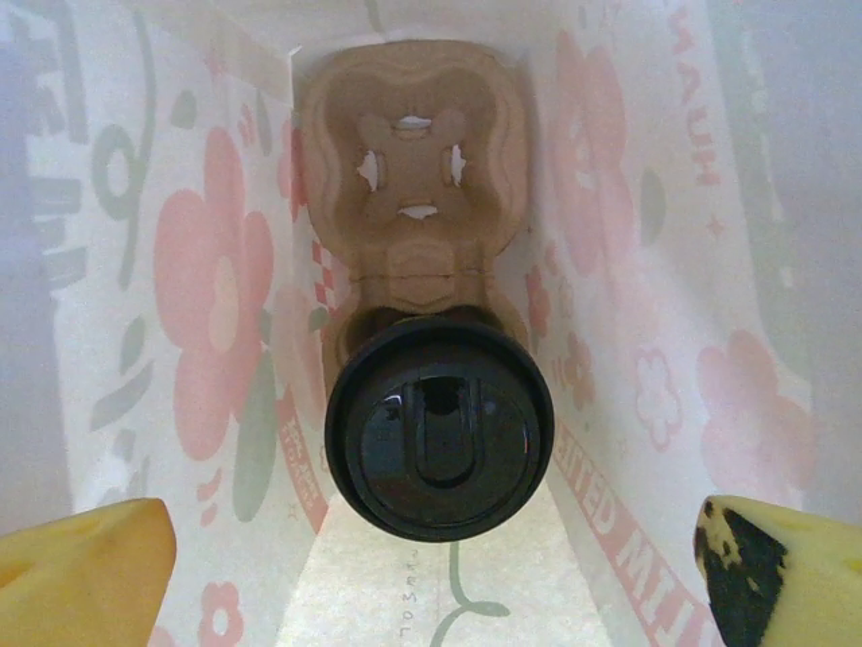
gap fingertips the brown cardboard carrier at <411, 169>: 235 mm.
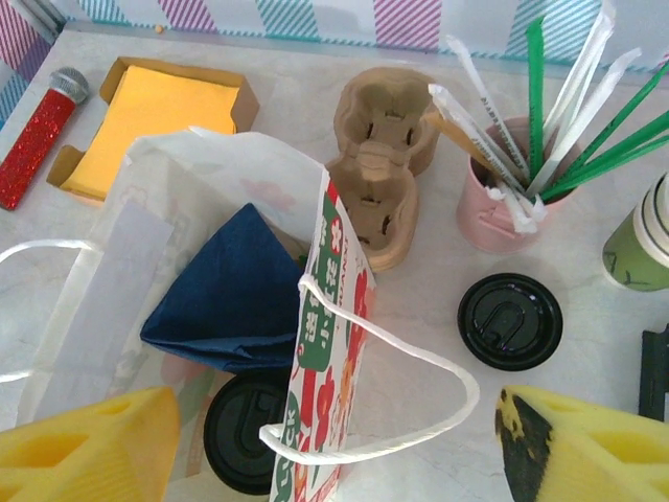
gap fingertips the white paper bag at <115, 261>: 187 mm.
